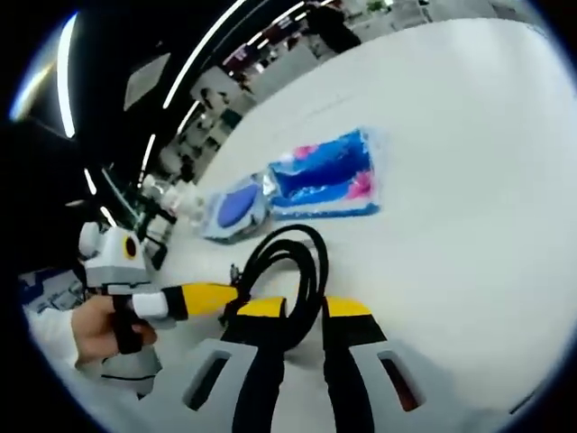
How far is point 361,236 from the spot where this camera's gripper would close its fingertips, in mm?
53

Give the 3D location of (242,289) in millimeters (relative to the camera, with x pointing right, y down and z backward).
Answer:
(-52, 70, -158)

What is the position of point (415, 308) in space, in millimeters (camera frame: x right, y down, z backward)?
(69, 58, -88)

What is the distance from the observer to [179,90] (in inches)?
124.33

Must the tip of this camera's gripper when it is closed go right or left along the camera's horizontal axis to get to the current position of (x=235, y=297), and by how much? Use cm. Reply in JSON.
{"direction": "left", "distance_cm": 6.6}

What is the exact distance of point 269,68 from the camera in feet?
2.804

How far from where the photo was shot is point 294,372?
0.106 m

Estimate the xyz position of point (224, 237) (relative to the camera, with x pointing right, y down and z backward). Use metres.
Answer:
(-0.106, 0.037, -0.255)

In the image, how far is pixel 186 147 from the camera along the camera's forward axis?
3918mm

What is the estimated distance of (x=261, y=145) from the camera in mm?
425

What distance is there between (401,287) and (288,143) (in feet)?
0.967

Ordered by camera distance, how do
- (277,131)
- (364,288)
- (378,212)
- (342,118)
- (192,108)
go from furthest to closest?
1. (192,108)
2. (277,131)
3. (342,118)
4. (378,212)
5. (364,288)

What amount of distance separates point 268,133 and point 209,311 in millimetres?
436

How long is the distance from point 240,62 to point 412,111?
3788 millimetres

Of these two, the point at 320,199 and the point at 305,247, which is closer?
the point at 305,247

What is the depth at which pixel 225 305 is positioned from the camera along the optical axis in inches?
5.64

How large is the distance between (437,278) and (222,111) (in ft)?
12.353

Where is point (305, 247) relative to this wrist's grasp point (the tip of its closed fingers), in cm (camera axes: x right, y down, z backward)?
(-0.7, -3.0, -0.9)

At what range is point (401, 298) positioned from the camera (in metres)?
0.097

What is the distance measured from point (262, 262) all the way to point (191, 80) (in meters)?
4.920

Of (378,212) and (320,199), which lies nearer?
(378,212)

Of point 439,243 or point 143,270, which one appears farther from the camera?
point 143,270

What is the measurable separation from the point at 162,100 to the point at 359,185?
5235 mm

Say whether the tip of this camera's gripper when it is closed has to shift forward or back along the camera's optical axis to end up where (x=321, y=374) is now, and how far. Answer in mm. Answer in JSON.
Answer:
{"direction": "back", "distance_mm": 33}

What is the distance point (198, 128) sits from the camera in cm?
377.9

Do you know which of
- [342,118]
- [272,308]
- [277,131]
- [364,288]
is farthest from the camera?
[277,131]

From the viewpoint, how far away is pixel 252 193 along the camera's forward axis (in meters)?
0.275
